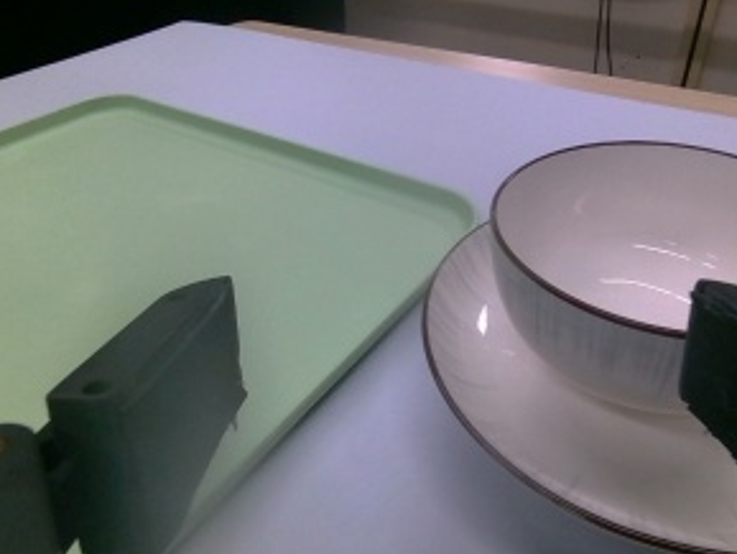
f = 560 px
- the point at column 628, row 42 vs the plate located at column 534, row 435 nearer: the plate located at column 534, row 435
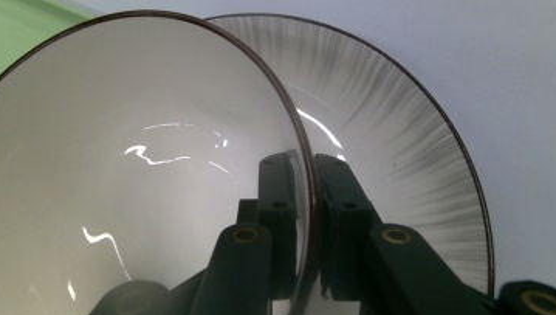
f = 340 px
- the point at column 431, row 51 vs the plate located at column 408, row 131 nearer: the plate located at column 408, row 131
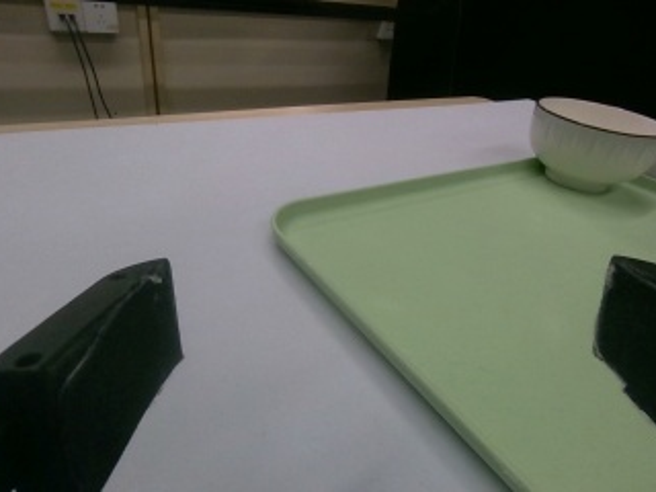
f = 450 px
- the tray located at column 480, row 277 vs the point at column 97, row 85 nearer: the tray located at column 480, row 277
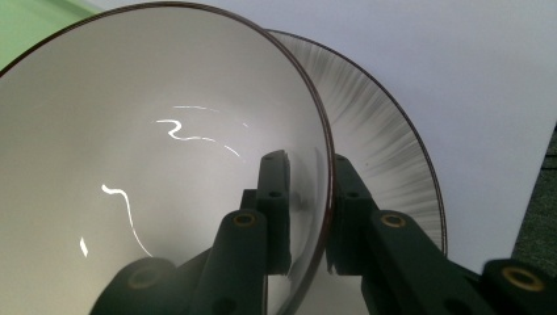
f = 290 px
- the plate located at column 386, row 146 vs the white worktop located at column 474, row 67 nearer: the plate
